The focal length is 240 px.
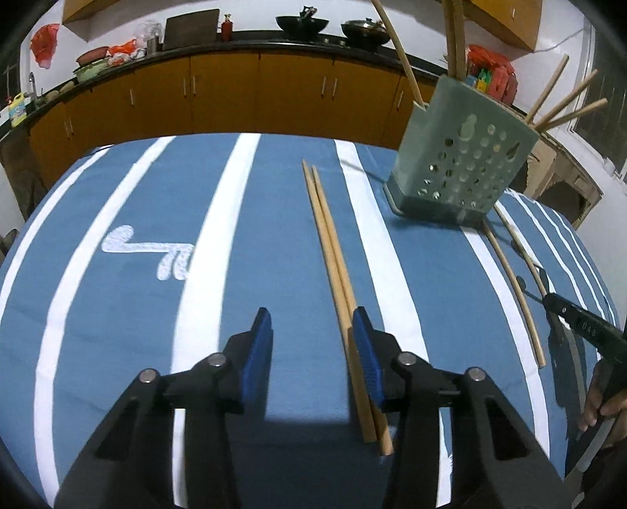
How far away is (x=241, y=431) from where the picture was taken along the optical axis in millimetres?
95

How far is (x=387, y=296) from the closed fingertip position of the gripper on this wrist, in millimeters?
62

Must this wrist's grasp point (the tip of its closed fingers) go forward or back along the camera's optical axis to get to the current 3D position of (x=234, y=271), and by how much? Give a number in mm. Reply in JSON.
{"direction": "forward", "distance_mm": 27}

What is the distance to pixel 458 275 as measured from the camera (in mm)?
185

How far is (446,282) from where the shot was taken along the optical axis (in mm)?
178

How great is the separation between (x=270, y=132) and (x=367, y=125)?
0.558m

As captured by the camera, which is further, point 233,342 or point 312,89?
point 312,89

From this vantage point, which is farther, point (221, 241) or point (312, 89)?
point (312, 89)

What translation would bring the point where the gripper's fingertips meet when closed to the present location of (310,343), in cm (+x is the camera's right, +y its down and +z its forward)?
(-0.1, 1.6, 0.3)

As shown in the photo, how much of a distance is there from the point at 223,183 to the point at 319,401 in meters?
0.205

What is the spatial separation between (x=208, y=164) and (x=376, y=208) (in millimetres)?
188

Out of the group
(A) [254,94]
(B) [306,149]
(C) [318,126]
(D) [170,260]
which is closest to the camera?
(D) [170,260]

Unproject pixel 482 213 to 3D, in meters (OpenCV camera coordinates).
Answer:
(0.195, -0.048, 0.224)

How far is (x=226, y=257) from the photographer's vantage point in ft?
0.538

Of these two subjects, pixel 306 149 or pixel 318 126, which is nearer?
pixel 306 149

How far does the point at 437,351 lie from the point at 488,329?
6.2 centimetres

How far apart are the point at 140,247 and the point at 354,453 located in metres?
0.204

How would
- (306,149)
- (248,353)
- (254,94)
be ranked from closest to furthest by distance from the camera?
1. (248,353)
2. (306,149)
3. (254,94)

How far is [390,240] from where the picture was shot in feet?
0.653

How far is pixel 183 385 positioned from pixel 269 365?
64mm

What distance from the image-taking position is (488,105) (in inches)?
4.81

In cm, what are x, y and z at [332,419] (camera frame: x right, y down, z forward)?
(1.1, 8.7, 10.6)

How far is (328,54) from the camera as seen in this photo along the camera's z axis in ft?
2.916

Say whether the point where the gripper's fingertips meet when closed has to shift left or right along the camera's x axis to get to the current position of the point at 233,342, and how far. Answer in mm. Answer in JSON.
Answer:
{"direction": "left", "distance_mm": 32}

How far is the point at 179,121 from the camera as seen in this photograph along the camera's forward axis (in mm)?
1081

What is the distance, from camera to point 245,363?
0.250ft

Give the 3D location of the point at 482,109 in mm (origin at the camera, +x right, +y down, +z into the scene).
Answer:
(133, -114, 127)
